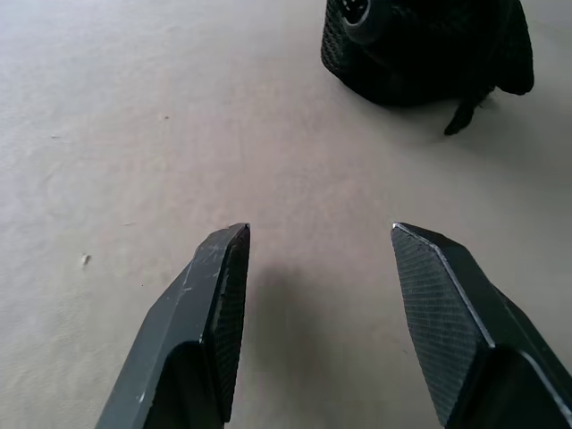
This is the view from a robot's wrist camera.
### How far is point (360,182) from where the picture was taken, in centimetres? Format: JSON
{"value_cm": 14.7}

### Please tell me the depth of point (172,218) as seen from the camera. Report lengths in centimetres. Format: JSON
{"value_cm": 12.2}

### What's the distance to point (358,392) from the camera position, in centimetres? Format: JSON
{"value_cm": 9.3}

